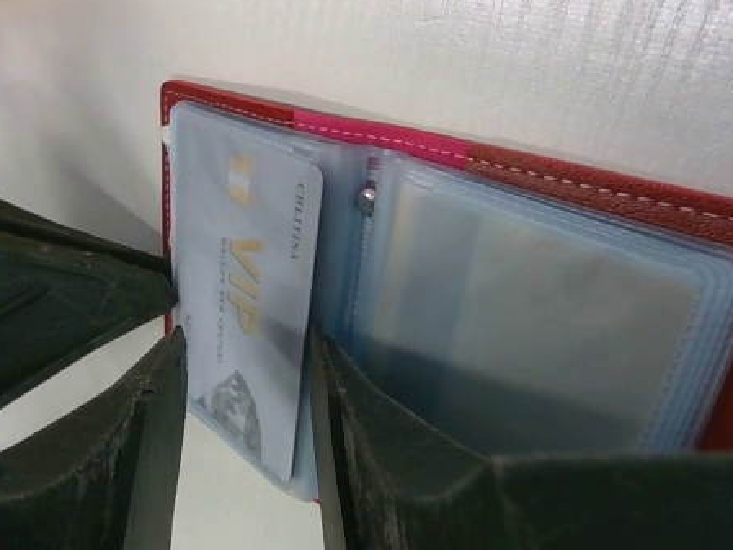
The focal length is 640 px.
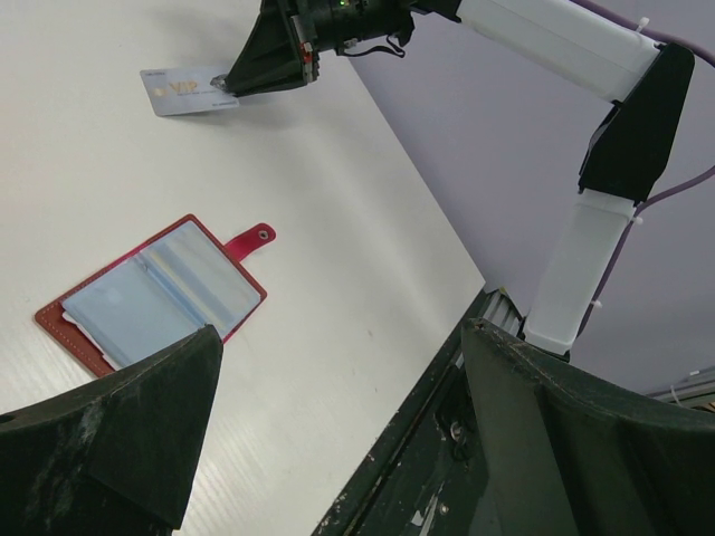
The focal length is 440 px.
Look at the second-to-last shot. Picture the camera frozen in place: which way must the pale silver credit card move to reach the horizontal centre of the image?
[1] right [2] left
1
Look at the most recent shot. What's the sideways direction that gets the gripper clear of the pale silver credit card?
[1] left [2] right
2
